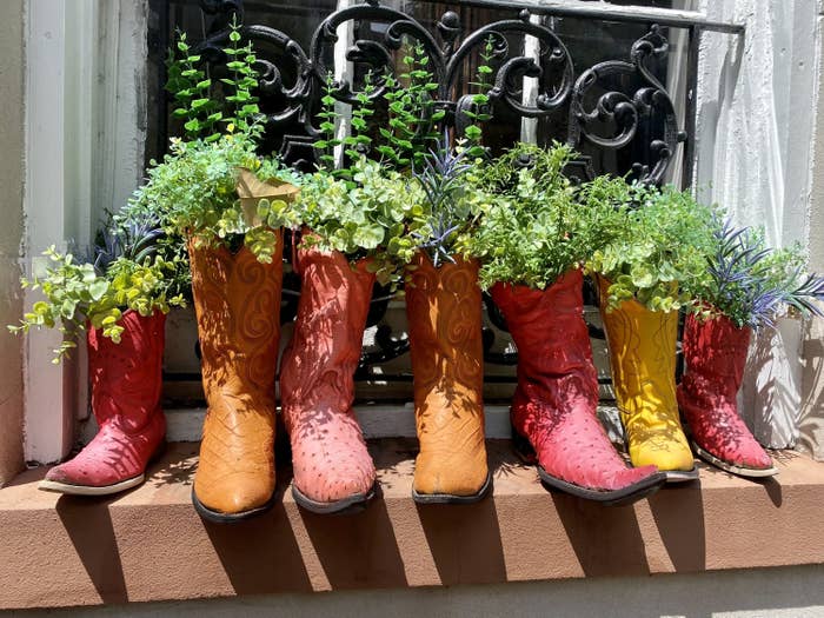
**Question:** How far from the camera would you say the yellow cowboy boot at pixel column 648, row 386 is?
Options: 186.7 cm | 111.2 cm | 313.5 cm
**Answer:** 111.2 cm

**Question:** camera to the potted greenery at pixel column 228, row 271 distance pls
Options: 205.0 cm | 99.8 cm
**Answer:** 99.8 cm

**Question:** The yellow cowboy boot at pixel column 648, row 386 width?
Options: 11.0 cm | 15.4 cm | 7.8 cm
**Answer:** 7.8 cm

